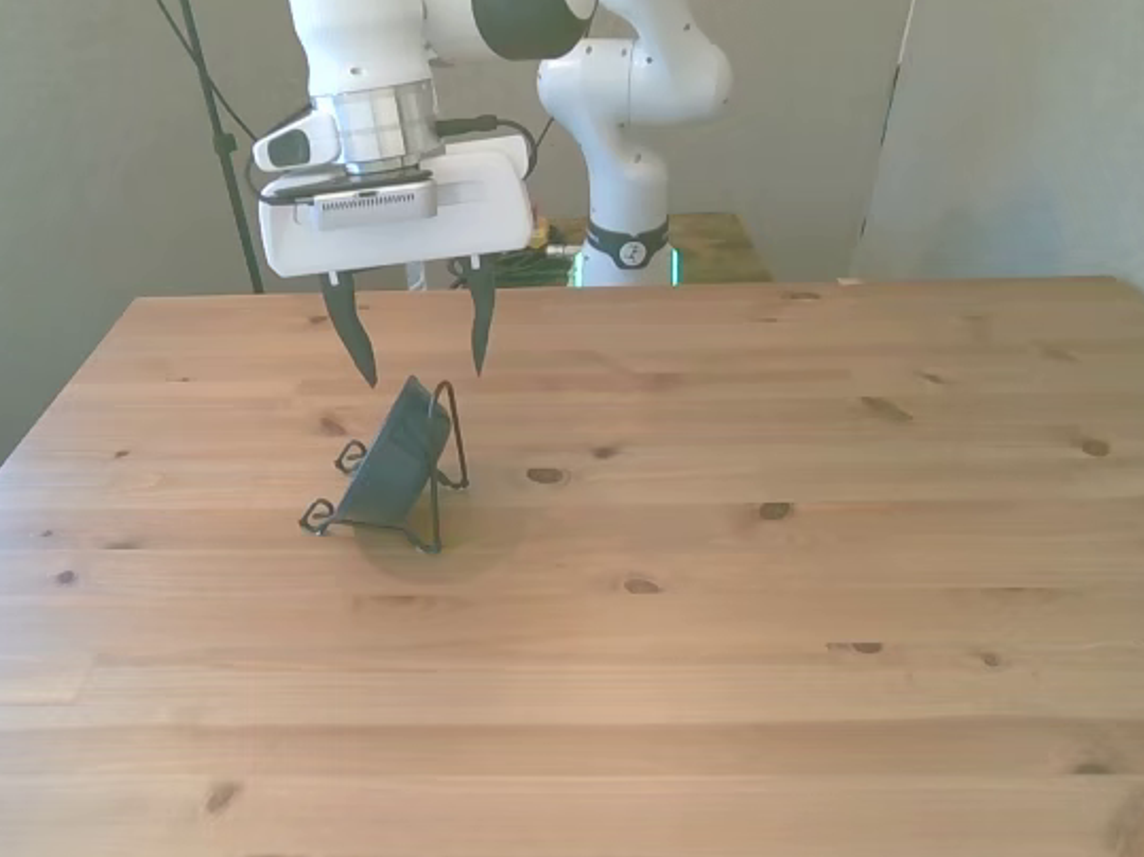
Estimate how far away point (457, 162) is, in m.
0.58
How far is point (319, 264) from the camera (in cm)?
62.1
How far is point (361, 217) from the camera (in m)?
0.60
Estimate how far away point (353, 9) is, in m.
0.53
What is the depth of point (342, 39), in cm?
53.7
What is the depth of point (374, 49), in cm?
54.2
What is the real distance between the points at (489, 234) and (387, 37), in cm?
15.0
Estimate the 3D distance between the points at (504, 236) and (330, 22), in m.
0.18
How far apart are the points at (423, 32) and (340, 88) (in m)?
0.09
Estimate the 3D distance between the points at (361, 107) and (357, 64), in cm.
2.7
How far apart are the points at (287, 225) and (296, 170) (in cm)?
4.6
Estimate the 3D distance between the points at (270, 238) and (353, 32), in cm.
16.3
